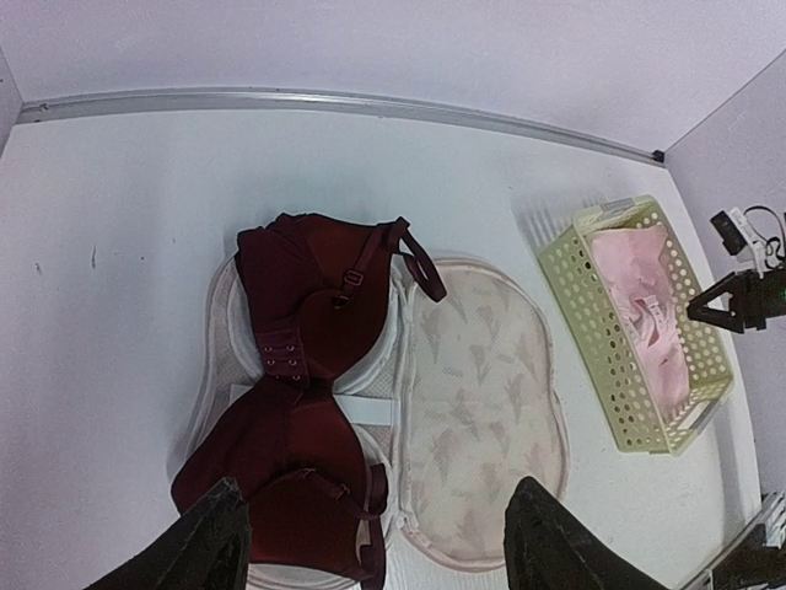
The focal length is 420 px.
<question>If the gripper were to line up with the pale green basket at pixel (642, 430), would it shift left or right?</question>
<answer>Right</answer>
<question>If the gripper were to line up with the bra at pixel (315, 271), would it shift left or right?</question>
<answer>Left</answer>
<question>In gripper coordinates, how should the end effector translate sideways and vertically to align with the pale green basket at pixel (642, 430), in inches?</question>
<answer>Right 11.3 in and down 8.5 in</answer>
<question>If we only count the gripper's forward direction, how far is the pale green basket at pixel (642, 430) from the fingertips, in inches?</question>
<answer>Approx. 8.5 in</answer>
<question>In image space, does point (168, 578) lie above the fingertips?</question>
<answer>No</answer>
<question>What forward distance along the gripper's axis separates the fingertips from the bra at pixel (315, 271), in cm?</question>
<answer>Approx. 26.1 cm</answer>
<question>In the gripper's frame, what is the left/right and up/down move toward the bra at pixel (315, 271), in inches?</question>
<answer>Left 2.2 in and down 1.9 in</answer>
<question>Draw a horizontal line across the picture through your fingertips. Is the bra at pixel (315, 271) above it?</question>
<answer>Yes</answer>
